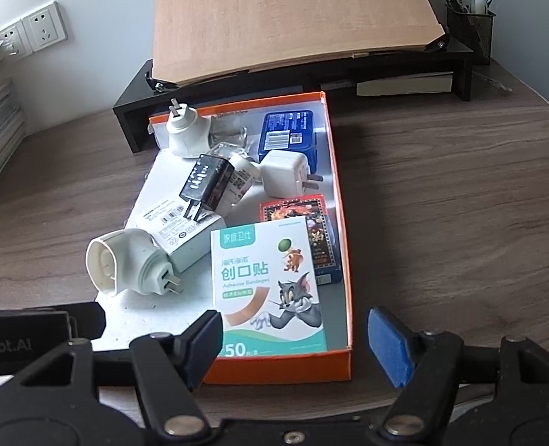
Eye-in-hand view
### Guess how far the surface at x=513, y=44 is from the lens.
59.2 cm

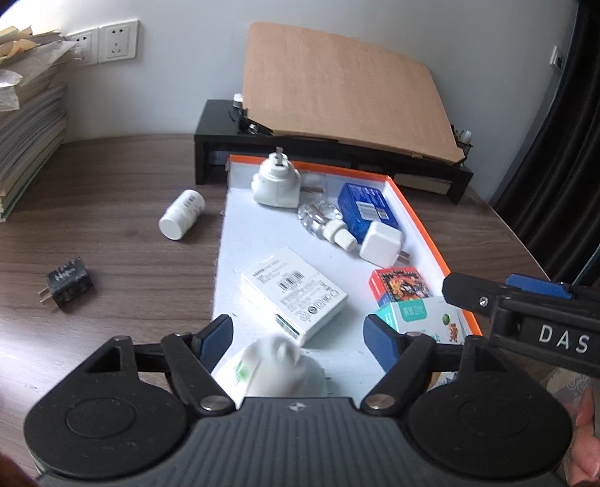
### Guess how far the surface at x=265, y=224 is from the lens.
32.3 cm

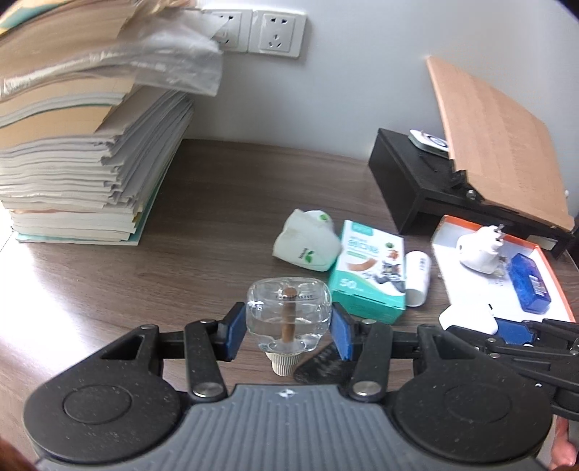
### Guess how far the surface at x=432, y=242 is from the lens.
32.9 cm

